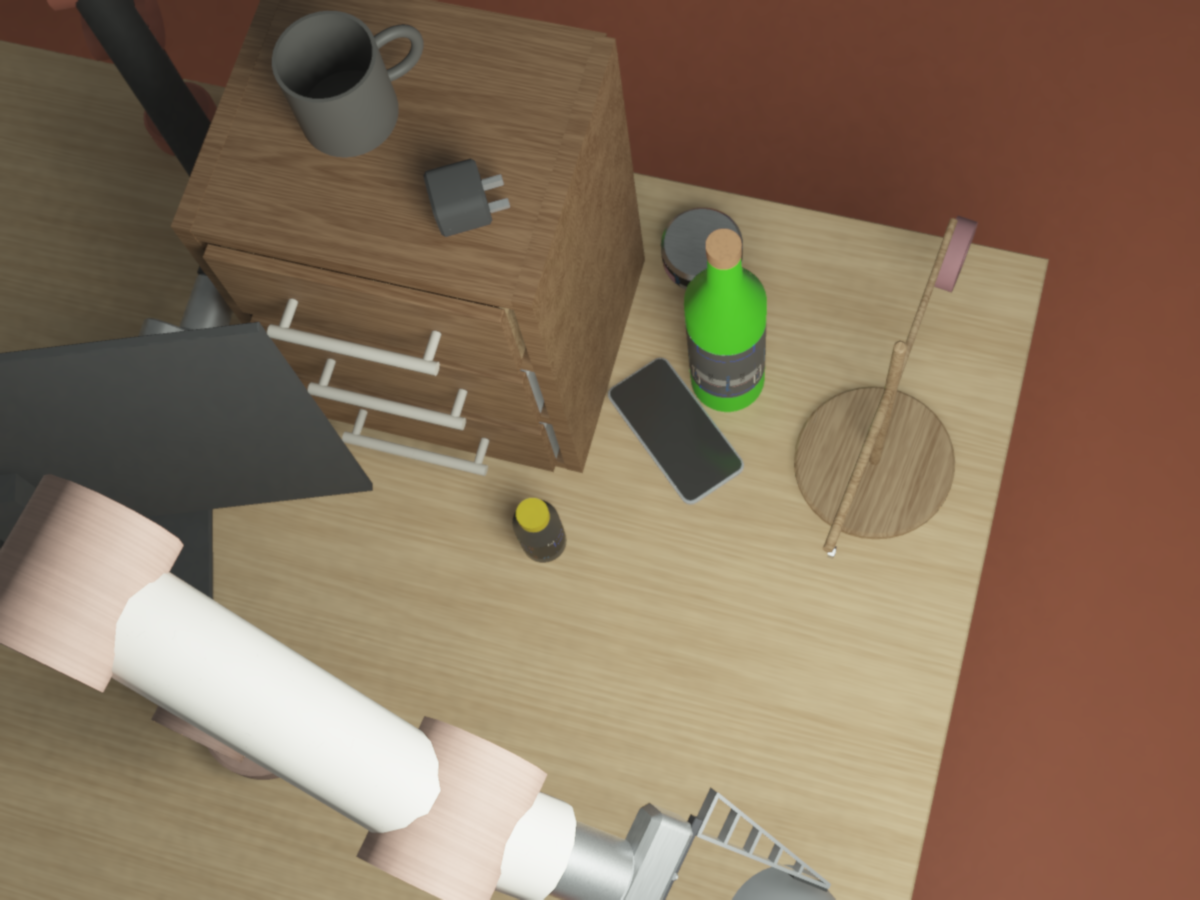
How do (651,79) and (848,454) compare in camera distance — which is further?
(651,79)

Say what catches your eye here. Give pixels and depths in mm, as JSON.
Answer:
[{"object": "plug", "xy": [461, 197], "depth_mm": 1223}, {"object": "bottle", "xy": [539, 530], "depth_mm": 1514}]

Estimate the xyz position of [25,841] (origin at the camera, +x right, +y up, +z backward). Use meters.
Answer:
(-0.552, -0.376, -1.542)

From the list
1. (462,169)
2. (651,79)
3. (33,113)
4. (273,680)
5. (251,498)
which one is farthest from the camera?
(651,79)

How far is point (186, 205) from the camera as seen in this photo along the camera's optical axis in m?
1.290

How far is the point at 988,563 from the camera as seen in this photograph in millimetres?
2393

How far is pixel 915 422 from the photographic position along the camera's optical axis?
1.590 m

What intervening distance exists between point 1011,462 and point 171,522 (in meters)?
1.339

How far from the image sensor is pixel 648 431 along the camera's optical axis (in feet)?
5.305

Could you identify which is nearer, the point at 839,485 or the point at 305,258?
the point at 305,258

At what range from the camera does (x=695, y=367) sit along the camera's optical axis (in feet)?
5.095

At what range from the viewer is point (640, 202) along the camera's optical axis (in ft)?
5.618

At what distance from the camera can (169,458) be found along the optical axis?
1369 mm

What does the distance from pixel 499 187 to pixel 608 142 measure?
0.477 ft

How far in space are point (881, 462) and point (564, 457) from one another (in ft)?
1.024

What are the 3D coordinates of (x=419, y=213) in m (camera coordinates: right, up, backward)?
(-0.143, 0.187, -1.269)

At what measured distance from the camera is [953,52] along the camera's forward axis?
268.5cm

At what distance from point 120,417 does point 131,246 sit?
1.739 feet
